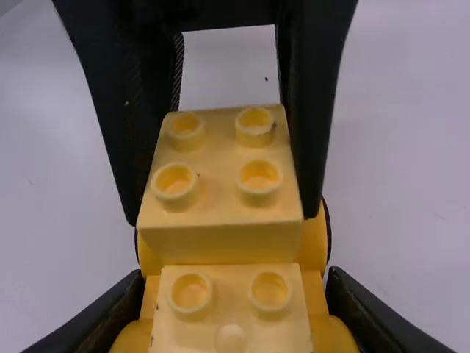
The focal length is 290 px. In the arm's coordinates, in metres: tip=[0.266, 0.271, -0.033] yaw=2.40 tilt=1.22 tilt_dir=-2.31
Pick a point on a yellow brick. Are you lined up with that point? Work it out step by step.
Yellow brick: pixel (221, 162)
Where the gripper would land if lowered vertically: (238, 285)
Offset right in the image ~ -0.003 m
Offset up in the image ~ 0.007 m
Image right, in the arm's axes = (cos(yaw), sin(yaw)) = (cos(2.40), sin(2.40)) = (-0.737, 0.675)
Image up, in the arm's axes = (-sin(yaw), cos(yaw)) = (-0.675, -0.737)
Move = offset right * image right + offset up * image up = -0.003 * (-0.737, 0.675) + 0.007 * (-0.675, -0.737) = (-0.003, -0.007) m
New position = tip + move = (0.266, 0.271) + (-0.003, -0.007) = (0.263, 0.264) m
Length of the move = sqrt((-0.003)**2 + (-0.007)**2) = 0.008 m
Lined up (within 0.02 m)? 0.008 < 0.02, so yes
